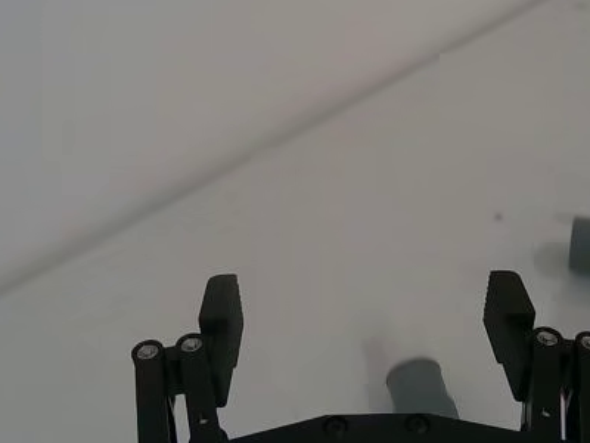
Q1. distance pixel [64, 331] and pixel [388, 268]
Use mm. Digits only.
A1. 170

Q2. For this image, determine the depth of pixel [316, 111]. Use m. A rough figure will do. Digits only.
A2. 0.43

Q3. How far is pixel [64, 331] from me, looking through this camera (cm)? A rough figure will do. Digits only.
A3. 30

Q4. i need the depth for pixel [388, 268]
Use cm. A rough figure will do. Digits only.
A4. 31

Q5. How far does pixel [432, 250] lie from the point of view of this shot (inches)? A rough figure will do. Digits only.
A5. 12

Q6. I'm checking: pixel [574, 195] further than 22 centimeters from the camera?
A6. Yes

